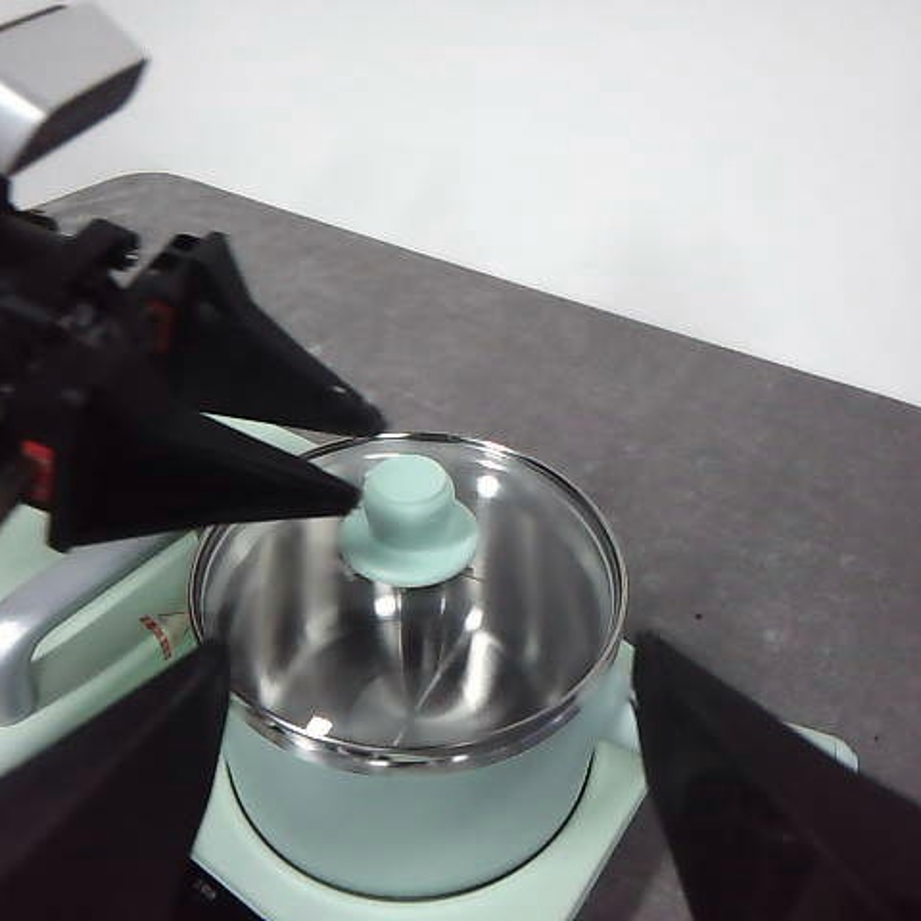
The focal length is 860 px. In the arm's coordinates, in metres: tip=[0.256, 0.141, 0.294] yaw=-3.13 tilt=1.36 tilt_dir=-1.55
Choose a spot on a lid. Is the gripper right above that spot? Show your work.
Lid: at (411, 576)
Where the gripper would land: below the picture
Gap right in the picture ~ -0.009 m
Gap up in the picture ~ 0.129 m
Picture right, in the arm's axes = (cos(yaw), sin(yaw)) = (cos(-3.13), sin(-3.13)) = (-1.000, -0.012)
Picture up, in the arm's axes = (-sin(yaw), cos(yaw)) = (0.012, -1.000)
Move = gap right * picture right + gap up * picture up = -0.009 * (-1.000, -0.012) + 0.129 * (0.012, -1.000) = (0.011, -0.129) m
New position = tip + move = (0.256, 0.141) + (0.011, -0.129) = (0.267, 0.012) m
Distance to move = sqrt(0.011**2 + (-0.129)**2) = 0.129 m
Lined up (within 0.02 m)? 0.129 >= 0.02, so no
